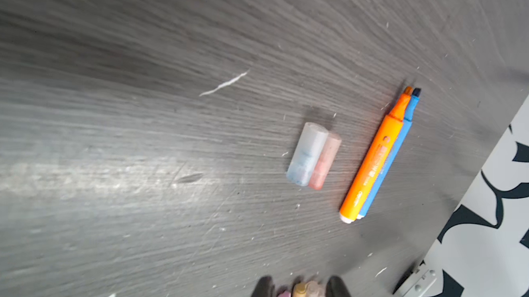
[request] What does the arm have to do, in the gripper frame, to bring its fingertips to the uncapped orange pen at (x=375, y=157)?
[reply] Right 68mm, down 25mm, forward 135mm
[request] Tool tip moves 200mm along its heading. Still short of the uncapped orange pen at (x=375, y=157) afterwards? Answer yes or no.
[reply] No
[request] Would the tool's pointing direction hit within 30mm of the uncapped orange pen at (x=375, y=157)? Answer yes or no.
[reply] No
